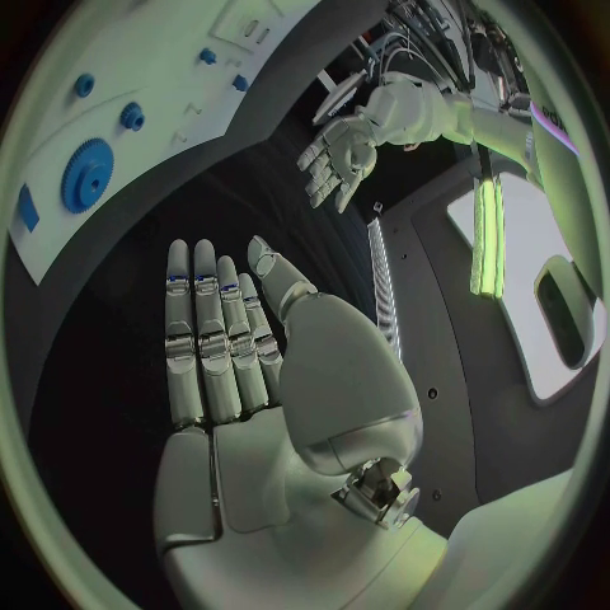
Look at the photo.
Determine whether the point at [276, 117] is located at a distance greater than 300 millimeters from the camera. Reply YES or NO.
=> YES.
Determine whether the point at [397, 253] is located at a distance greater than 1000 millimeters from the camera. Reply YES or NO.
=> YES.
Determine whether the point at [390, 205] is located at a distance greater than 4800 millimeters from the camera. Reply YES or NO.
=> NO.
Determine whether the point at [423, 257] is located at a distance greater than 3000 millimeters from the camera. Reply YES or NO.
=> NO.
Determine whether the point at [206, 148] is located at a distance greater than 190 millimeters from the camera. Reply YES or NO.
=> YES.
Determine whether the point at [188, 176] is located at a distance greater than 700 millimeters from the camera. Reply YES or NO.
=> NO.
